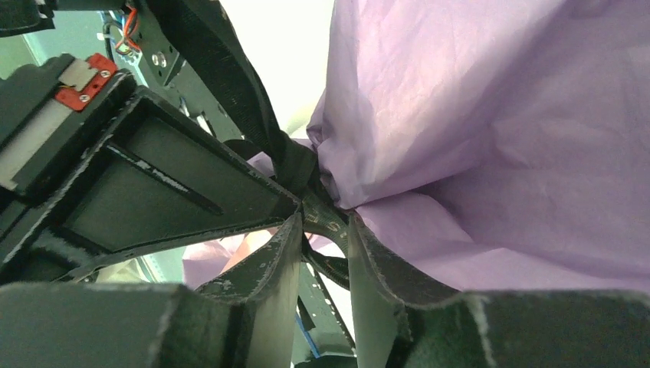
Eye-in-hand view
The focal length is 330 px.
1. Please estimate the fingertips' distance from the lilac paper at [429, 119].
6.9 centimeters
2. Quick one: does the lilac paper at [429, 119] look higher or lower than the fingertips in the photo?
higher
